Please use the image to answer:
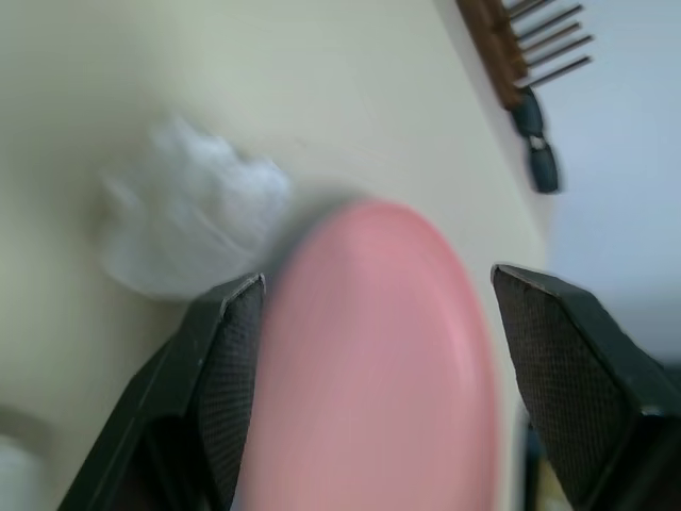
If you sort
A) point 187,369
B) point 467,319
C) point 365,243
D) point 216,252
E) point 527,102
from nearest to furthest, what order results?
point 187,369 → point 216,252 → point 365,243 → point 467,319 → point 527,102

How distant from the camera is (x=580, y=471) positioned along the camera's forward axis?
0.067 meters

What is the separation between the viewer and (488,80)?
52.7 centimetres

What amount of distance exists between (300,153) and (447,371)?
6.47 inches

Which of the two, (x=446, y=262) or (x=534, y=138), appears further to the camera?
(x=534, y=138)

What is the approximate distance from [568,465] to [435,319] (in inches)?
7.91

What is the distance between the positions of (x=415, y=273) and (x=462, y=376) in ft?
0.259

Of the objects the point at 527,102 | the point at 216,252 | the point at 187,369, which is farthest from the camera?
the point at 527,102

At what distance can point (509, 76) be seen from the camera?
19.52 inches

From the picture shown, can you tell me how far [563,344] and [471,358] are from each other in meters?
0.218

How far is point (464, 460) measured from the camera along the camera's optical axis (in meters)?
0.254

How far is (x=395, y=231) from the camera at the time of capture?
0.748 ft

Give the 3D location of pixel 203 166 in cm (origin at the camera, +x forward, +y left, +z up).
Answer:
(13.8, 4.4, 2.9)

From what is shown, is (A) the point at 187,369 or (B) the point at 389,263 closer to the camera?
(A) the point at 187,369

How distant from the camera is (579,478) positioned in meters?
0.068

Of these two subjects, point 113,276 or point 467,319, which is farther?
point 467,319

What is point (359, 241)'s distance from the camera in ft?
0.681

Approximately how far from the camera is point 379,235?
0.221 metres

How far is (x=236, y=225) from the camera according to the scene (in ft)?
0.437

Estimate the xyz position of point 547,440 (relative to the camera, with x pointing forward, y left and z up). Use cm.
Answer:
(7.7, -3.9, -3.4)

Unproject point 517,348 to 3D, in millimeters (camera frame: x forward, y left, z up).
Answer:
(90, -39, -20)

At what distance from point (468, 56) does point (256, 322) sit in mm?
509

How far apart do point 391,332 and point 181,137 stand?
147mm
